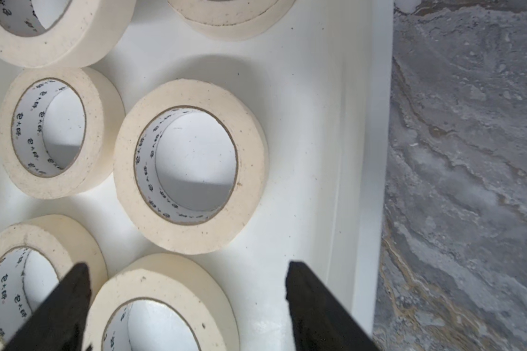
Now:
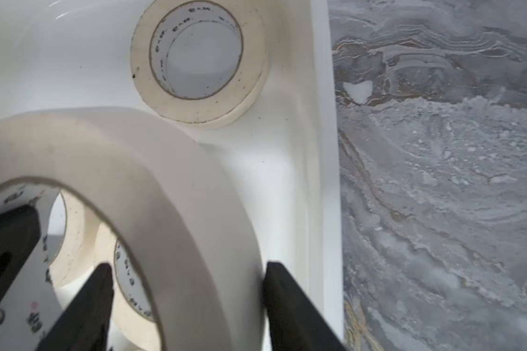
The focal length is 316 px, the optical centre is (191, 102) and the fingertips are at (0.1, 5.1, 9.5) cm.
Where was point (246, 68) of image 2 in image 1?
out of view
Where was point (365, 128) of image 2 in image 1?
[409, 40]
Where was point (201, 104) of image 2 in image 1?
[231, 5]
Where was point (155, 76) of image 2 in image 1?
out of view
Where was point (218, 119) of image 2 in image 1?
[249, 21]
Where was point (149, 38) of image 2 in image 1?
out of view
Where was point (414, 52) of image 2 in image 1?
out of view
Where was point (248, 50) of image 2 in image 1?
out of view
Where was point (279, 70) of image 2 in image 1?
out of view
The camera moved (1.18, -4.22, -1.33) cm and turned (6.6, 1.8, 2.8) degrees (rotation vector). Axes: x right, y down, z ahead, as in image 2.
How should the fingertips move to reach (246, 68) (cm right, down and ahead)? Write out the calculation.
Same point in image 1: out of view, so can't triangulate
Depth ≈ 24.7 cm
Right of the camera ≈ 4.3 cm
Down from the camera ≈ -2.5 cm
From the fingertips = (right, down, depth) − fingertips = (4.3, -2.5, 24.7) − (0.1, 5.1, 9.5) = (4.2, -7.6, 15.2) cm
Between the fingers? no
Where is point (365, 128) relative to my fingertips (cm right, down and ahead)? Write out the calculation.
Same point in image 1: (409, 40)
Lens distortion: small, but non-square pixels can throw off triangulation
Depth ≈ 24.9 cm
Right of the camera = (x − centre x) × depth / focal length = (365 − 191) × 24.9 / 316 = 13.7 cm
Down from the camera = (y − centre y) × depth / focal length = (128 − 102) × 24.9 / 316 = 2.0 cm
From the fingertips = (right, down, depth) − fingertips = (13.7, 2.0, 24.9) − (0.1, 5.1, 9.5) = (13.6, -3.1, 15.4) cm
Between the fingers? no
